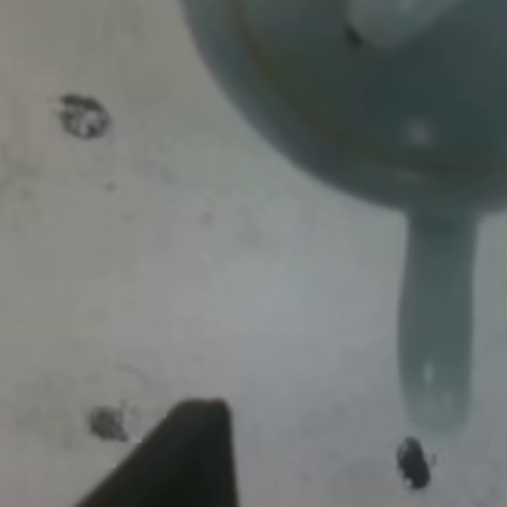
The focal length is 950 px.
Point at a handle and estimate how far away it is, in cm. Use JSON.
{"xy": [435, 305], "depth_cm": 19.8}
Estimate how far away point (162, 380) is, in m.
0.212
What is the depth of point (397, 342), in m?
0.203
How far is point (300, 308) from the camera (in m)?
0.202
